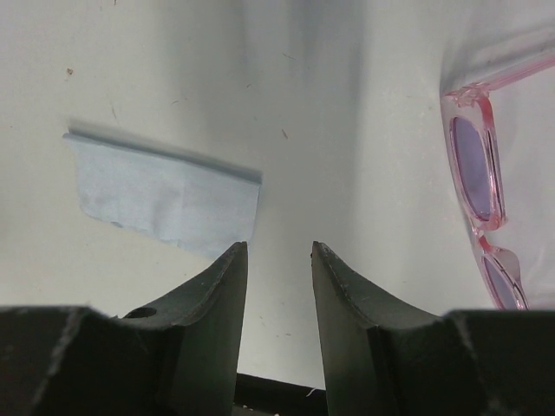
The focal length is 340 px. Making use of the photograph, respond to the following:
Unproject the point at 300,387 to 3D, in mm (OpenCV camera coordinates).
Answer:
(16, 151, 286)

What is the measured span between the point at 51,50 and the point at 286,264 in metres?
0.20

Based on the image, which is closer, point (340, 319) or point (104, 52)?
point (340, 319)

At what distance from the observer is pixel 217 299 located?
85mm

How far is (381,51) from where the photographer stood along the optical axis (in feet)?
0.54

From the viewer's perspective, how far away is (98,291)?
29.7cm

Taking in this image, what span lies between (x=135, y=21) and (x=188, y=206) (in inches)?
4.47

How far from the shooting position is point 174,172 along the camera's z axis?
8.75 inches

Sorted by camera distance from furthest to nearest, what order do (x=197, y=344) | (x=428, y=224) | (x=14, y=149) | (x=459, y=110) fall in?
(x=14, y=149), (x=428, y=224), (x=459, y=110), (x=197, y=344)

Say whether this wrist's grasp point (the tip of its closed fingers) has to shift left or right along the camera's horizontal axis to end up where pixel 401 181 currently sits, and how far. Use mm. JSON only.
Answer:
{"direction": "right", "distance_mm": 68}

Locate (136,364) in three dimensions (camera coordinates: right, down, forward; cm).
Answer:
(-2.0, 2.1, 4.6)

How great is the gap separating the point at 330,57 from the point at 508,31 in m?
0.08

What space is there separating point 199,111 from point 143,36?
0.05 m

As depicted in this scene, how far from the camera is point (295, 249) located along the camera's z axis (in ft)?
0.74

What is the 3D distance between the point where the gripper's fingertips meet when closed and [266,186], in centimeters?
6.9

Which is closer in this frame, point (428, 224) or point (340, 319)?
point (340, 319)

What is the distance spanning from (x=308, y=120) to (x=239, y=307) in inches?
4.36

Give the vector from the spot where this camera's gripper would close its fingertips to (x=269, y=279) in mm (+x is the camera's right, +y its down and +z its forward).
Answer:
(-7, 32, 92)

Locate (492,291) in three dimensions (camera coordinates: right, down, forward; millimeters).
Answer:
(122, 47, 194)

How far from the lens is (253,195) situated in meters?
0.21

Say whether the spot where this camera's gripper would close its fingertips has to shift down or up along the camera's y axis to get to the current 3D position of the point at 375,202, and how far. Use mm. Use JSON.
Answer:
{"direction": "up", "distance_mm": 21}

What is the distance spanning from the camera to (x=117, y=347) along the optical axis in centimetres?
4.1

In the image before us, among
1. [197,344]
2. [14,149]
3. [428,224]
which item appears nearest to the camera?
[197,344]

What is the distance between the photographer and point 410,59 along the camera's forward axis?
6.37 inches

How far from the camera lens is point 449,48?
156 millimetres

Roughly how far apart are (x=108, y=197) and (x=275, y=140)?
0.444 feet
